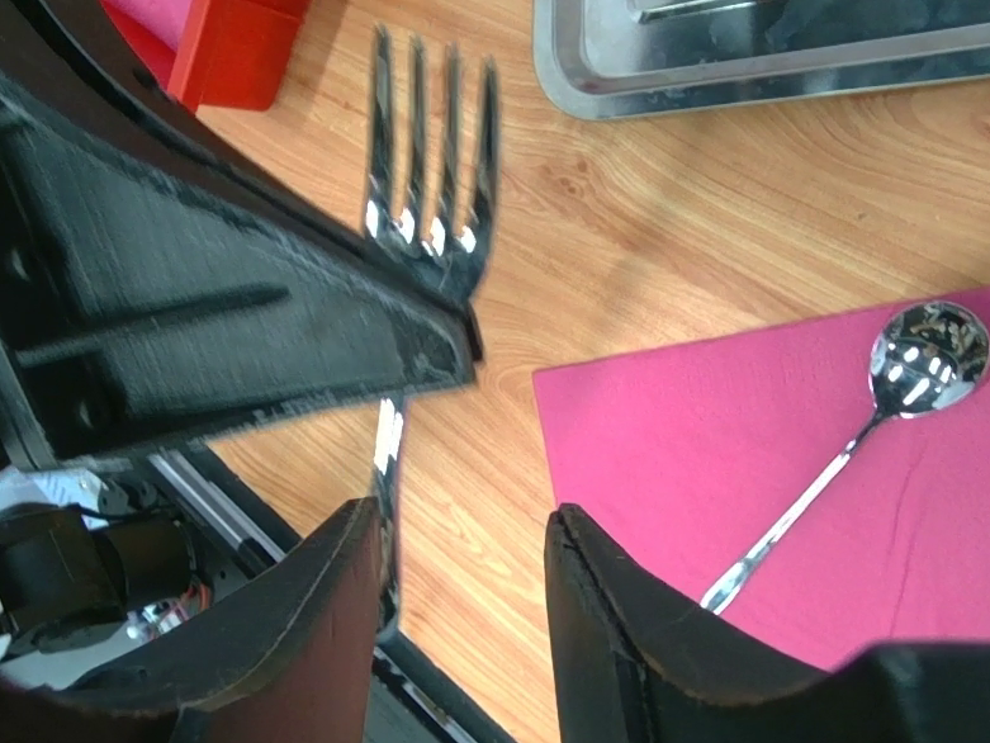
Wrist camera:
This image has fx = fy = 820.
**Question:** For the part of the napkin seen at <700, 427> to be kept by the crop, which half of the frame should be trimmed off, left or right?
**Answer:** Left

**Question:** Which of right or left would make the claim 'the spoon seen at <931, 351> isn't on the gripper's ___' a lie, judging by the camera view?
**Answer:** Right

